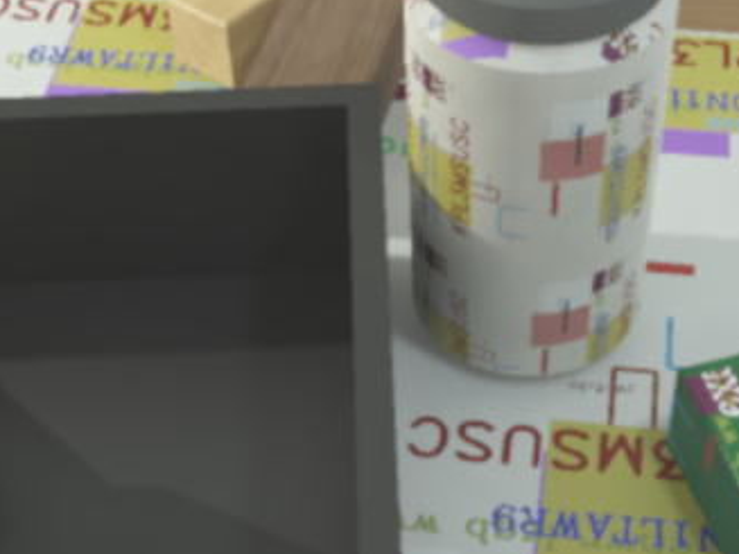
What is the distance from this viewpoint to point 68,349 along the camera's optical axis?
53.4cm

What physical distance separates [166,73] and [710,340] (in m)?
0.243

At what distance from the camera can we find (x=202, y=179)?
1.719 feet

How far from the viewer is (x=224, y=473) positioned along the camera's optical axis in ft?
1.622

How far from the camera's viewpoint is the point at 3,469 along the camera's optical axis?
0.499 metres

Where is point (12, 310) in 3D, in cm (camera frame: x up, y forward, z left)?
(-1.2, 54.7, 12.0)

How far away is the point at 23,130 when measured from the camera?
50.8cm

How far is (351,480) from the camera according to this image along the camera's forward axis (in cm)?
49.1

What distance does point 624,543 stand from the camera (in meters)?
0.474

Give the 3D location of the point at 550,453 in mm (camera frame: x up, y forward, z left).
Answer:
(-55, 499, -56)

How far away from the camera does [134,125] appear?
50.8 cm

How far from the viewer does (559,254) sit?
476 mm

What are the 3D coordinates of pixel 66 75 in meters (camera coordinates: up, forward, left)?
(0.078, 0.641, 0.118)
